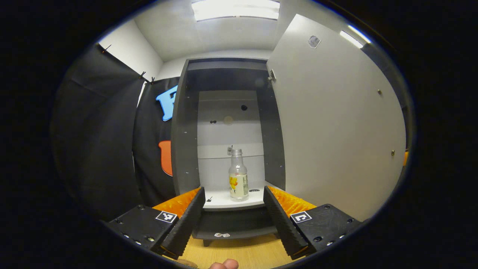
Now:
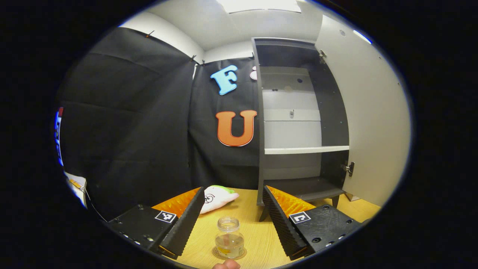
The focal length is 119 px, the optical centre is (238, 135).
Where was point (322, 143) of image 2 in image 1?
[265, 180]
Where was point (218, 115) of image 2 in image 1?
[160, 144]
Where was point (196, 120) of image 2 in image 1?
[141, 148]
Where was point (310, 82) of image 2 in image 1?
[257, 108]
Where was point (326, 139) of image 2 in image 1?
[268, 176]
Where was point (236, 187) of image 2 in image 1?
hidden
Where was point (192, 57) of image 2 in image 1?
[142, 74]
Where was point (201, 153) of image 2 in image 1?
[148, 182]
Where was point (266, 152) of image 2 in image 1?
hidden
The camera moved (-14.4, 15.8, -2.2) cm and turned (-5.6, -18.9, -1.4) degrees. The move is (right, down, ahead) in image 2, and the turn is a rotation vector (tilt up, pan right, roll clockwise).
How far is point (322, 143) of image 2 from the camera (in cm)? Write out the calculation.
In image 1: (265, 180)
Lens distortion: too large to triangulate
Depth ≈ 53.3 cm
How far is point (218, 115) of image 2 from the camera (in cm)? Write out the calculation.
In image 1: (160, 144)
Lens distortion: too large to triangulate
Depth ≈ 90.5 cm
